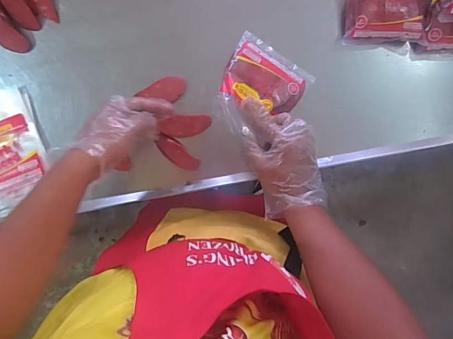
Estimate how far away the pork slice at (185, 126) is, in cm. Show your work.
Edges: (159, 125), (210, 125)
Physical size ≈ 8.9 cm
Size in pixels = 210 - 159 = 51 px
Focal length ≈ 350 px
Distance from the camera = focal length × physical size / size in pixels = 350 × 8.9 / 51 = 61.1 cm
